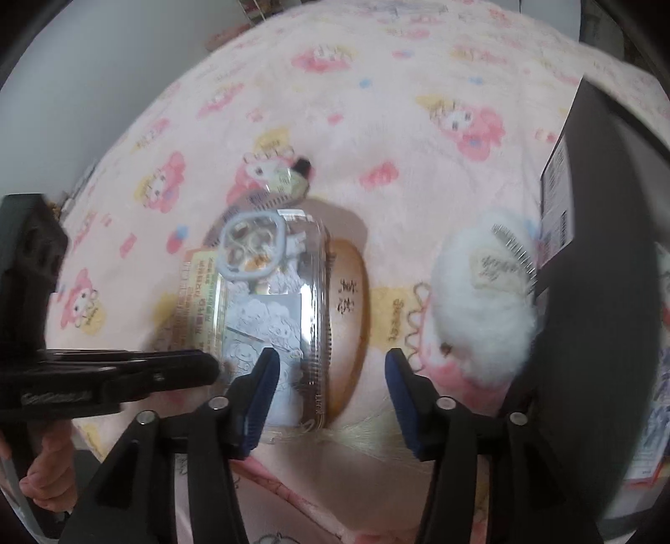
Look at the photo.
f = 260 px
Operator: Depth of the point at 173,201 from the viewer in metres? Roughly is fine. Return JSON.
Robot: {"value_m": 0.24}
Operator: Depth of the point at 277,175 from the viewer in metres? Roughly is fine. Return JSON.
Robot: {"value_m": 0.21}
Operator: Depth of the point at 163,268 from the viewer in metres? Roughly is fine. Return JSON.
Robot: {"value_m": 0.22}
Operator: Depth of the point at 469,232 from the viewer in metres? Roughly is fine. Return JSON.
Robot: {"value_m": 0.13}
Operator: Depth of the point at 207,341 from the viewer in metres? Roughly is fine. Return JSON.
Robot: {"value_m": 0.17}
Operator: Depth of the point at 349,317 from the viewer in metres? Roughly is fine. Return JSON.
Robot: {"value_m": 0.15}
